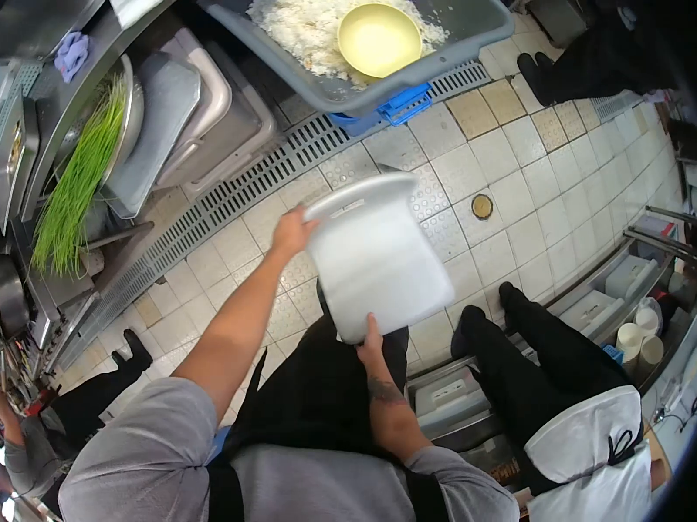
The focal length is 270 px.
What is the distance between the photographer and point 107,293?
1.329 meters

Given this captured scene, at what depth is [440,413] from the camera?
877mm

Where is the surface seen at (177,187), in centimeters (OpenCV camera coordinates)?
(-85.8, -38.9, 113.2)

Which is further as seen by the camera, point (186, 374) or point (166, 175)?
point (166, 175)

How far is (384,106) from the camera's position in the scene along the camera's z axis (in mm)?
511

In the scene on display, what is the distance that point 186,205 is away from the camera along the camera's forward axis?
1153mm

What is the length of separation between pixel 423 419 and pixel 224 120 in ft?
4.119

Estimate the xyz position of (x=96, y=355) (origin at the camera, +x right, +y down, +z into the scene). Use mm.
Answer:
(-2456, 934, 1646)

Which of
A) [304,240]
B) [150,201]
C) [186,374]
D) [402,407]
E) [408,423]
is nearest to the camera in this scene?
[186,374]

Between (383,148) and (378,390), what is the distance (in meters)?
0.897

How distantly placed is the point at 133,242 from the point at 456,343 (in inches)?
73.39

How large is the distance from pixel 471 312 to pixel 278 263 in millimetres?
1030

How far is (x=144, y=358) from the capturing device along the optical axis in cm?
137.6

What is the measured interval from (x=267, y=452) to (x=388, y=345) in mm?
551

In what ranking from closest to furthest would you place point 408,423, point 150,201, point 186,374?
point 186,374 < point 408,423 < point 150,201

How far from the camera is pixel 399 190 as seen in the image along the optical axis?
60.8cm

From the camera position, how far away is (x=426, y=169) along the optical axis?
104.1cm

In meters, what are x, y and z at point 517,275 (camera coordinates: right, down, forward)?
(0.836, 0.059, 1.127)

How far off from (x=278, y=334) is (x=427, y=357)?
30.61 inches

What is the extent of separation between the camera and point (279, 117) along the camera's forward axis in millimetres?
999

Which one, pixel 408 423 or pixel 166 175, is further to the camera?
pixel 166 175

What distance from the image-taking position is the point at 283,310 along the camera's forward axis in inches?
49.72

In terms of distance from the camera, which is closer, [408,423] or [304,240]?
[408,423]
